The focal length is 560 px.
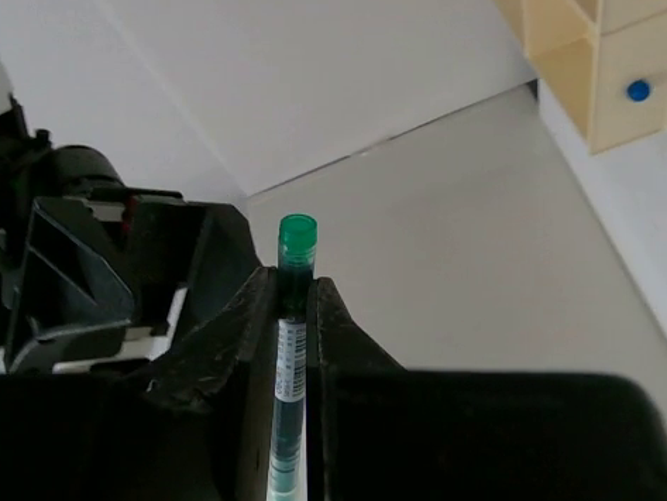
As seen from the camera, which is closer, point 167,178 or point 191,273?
point 191,273

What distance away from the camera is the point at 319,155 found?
40.16 inches

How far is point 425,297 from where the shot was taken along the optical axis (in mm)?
868

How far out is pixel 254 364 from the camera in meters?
0.086

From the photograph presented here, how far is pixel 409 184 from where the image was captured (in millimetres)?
967

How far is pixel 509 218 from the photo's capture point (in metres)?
0.888

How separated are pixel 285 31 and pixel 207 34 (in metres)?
0.110

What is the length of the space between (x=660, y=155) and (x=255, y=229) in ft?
2.179

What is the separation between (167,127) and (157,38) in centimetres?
16.8

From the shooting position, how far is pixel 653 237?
26.19 inches

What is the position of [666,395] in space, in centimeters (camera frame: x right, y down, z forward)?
(42.3, 18.4, 72.0)

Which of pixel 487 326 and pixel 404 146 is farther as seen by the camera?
pixel 404 146

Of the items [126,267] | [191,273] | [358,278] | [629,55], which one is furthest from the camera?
[358,278]

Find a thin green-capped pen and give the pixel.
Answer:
(288, 367)

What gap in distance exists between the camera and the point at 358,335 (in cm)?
10.0

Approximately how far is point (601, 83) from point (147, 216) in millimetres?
407

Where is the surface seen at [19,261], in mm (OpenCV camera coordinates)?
(-203, 7, 350)

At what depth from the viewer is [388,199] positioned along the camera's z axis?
0.964 metres
